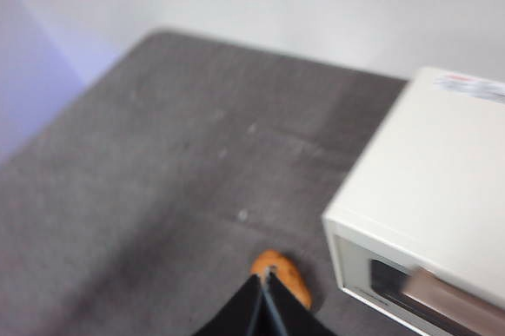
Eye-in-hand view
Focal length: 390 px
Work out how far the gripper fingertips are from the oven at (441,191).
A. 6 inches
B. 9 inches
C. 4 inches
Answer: B.
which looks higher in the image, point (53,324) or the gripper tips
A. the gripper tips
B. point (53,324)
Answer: A.
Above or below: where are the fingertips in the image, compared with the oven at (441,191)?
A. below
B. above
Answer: A.
